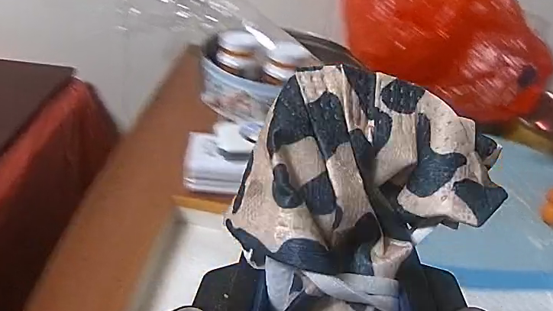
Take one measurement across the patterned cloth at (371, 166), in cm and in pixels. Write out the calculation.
True size ≈ 5.2 cm
Opposite edges: (266, 285), (435, 96)
Apparent size = √((435 − 266)² + (285 − 96)²) = 254 px
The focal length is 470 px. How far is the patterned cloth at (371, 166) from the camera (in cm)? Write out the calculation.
Distance from the camera = focal length × true size / apparent size = 470 × 5.2 / 254 = 9.6 cm
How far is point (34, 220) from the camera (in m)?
0.643
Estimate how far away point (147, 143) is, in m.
0.564
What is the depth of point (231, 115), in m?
0.651
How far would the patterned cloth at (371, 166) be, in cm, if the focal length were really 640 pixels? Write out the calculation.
Distance from the camera = focal length × true size / apparent size = 640 × 5.2 / 254 = 13.1 cm
